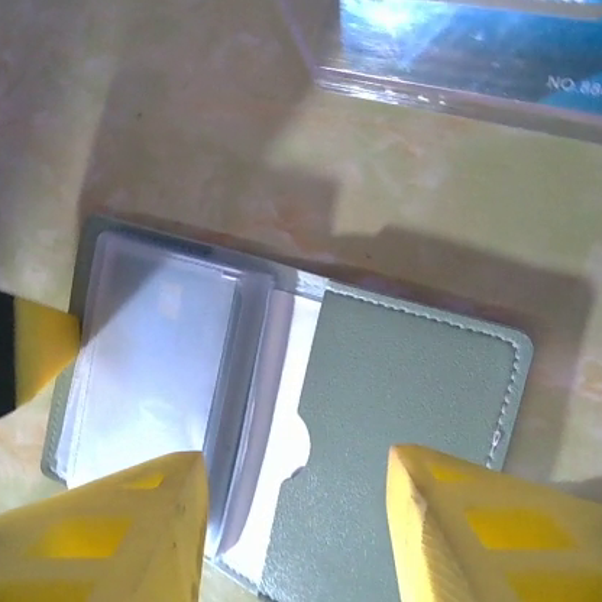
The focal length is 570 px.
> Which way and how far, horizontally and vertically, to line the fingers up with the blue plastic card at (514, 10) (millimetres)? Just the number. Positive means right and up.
+48, +69
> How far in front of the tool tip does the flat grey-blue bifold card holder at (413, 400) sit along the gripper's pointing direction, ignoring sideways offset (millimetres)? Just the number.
53
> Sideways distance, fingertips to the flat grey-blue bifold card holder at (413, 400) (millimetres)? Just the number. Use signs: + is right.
+32
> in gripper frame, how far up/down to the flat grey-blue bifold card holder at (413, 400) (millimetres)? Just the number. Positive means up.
-27
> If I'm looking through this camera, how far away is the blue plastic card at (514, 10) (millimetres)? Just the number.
123
